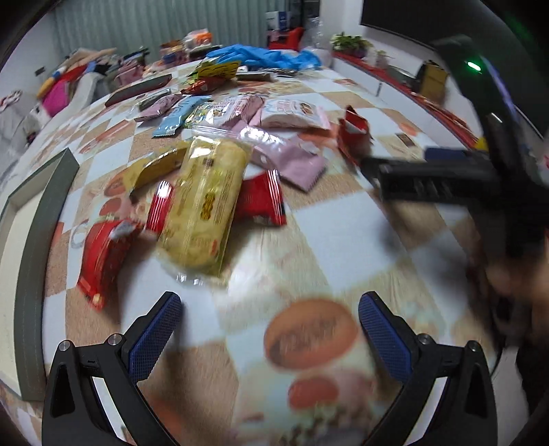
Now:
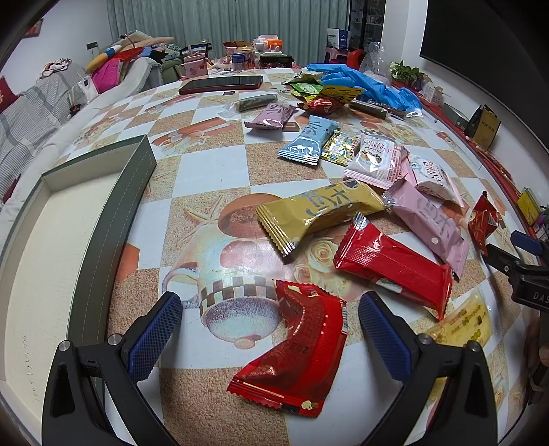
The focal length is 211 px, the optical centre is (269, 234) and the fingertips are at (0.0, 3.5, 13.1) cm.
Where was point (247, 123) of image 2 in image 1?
[136, 118]
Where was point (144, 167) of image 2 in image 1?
[69, 170]
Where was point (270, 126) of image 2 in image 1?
[150, 116]
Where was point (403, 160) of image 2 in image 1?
[258, 107]
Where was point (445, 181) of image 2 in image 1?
[303, 111]
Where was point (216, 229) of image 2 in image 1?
[102, 195]
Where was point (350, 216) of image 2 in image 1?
[180, 161]
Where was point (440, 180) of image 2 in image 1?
[291, 110]
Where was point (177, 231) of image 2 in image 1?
[83, 204]
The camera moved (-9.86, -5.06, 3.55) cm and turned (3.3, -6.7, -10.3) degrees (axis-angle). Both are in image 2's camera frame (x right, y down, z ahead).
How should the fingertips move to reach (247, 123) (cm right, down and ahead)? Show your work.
Match in image 1: (136, 118)
Lens distortion: too large to triangulate
Estimated depth ≈ 19.6 cm
Right of the camera ≈ -2.2 cm
Down from the camera ≈ -11.5 cm
From the fingertips = (right, down, depth) − fingertips = (-2.2, -11.5, 19.6) − (0.0, 3.5, 13.1) = (-2.2, -15.0, 6.5) cm
Would closing now pinch that exact spot? no
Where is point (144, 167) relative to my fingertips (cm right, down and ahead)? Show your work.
Match in image 1: (69, 170)
Lens distortion: too large to triangulate
Estimated depth ≈ 16.1 cm
Right of the camera ≈ -11.3 cm
Down from the camera ≈ -6.1 cm
From the fingertips = (right, down, depth) − fingertips = (-11.3, -6.1, 16.1) − (0.0, 3.5, 13.1) = (-11.3, -9.6, 3.0) cm
Would closing now pinch that exact spot? no
